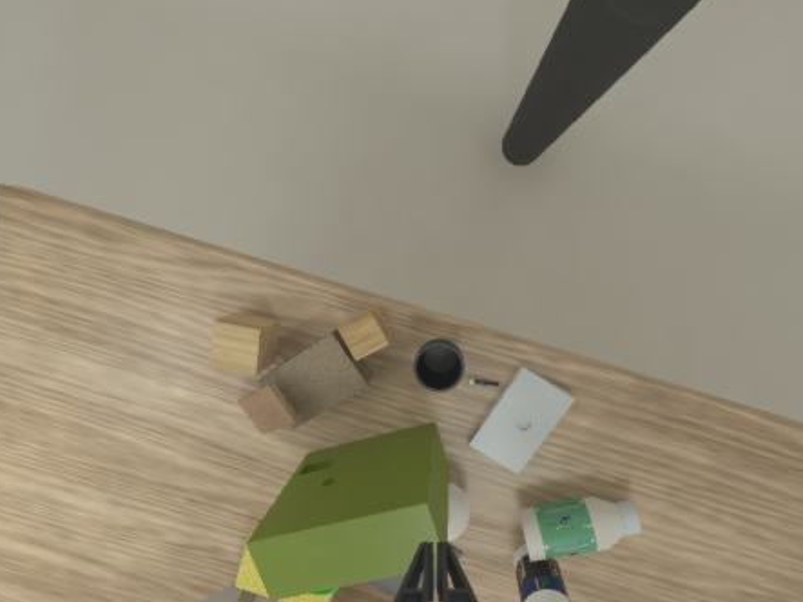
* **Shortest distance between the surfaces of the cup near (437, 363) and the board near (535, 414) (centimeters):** 5.0 cm
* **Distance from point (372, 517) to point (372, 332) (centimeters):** 15.3 cm
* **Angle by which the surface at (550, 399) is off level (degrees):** 1 degree
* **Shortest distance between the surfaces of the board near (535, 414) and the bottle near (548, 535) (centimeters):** 3.5 cm
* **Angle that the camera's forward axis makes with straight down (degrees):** 11 degrees
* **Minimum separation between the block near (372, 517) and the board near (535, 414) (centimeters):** 2.6 cm
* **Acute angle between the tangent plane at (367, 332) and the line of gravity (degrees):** 89 degrees
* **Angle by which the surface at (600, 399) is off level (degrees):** 0 degrees
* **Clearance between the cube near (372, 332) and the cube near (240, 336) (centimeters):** 6.6 cm
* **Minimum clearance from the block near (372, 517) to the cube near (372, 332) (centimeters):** 8.8 cm
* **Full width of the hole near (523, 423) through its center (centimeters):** 1.5 cm
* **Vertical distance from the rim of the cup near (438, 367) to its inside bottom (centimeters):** 3.4 cm
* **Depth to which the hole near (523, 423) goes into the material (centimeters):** 0.3 cm
